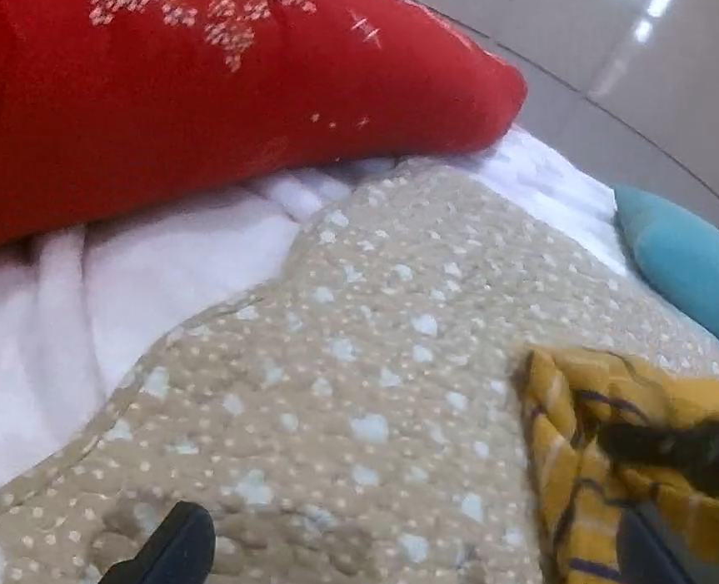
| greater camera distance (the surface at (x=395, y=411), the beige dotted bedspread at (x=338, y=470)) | surface at (x=395, y=411) |
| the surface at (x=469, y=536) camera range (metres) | 0.19 |
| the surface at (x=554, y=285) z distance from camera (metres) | 0.46 |
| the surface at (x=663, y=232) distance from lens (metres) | 0.71 |
